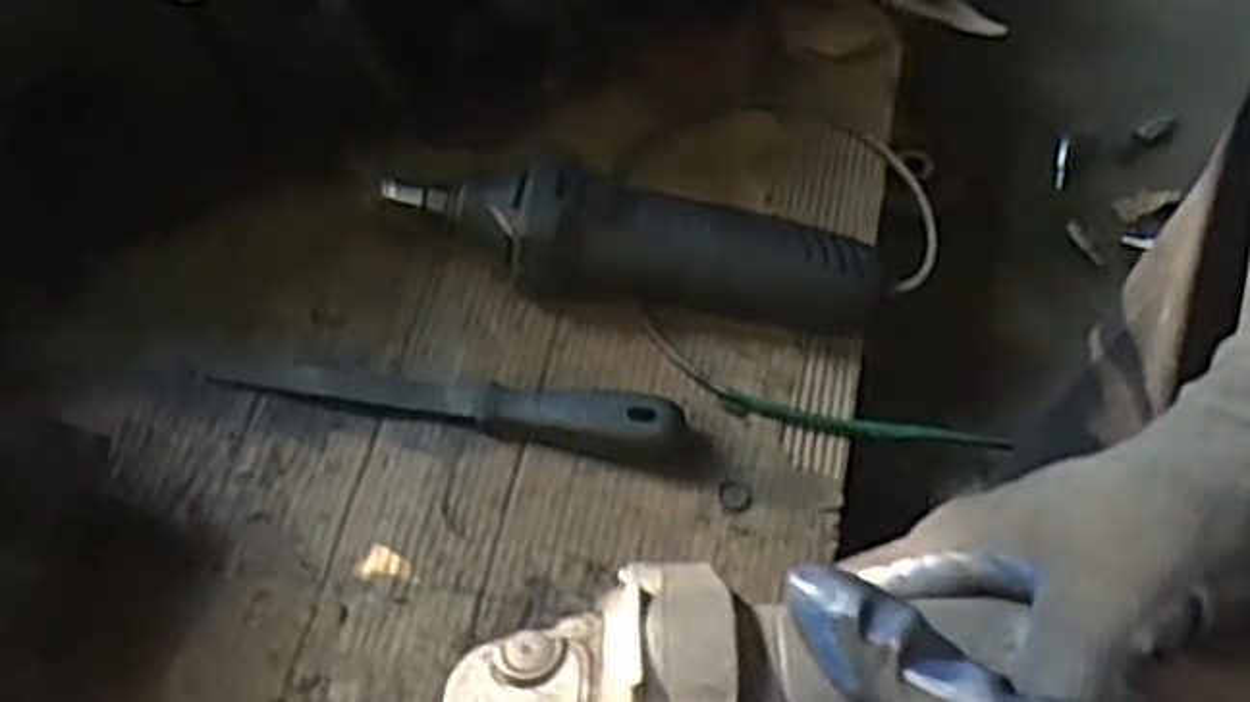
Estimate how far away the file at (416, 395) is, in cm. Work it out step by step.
Endpoints: (216, 363), (686, 424)
Real span ≈ 24.9 cm
Span in pixels = √((686 - 216)² + (424 - 363)²) = 474 px
Focal length ≈ 1290 px
Depth = focal length · real span / span in pixels = 1290 · 24.9 / 474 = 67.8 cm
